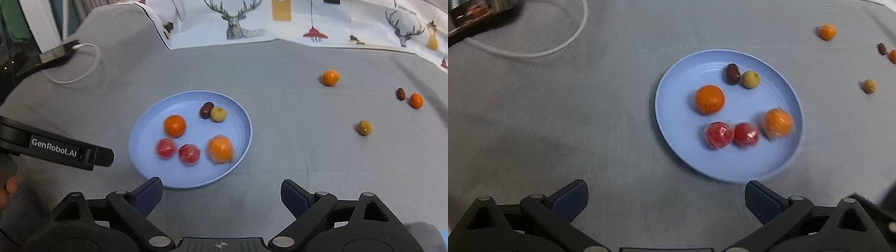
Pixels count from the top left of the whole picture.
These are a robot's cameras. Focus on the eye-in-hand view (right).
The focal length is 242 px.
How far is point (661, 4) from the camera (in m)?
0.437
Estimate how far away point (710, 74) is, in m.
0.341
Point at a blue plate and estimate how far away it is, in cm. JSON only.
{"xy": [675, 89], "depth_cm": 32.1}
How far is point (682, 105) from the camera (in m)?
0.314
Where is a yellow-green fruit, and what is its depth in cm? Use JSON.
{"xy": [750, 78], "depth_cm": 32.3}
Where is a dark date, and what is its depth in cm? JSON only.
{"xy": [732, 73], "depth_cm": 32.9}
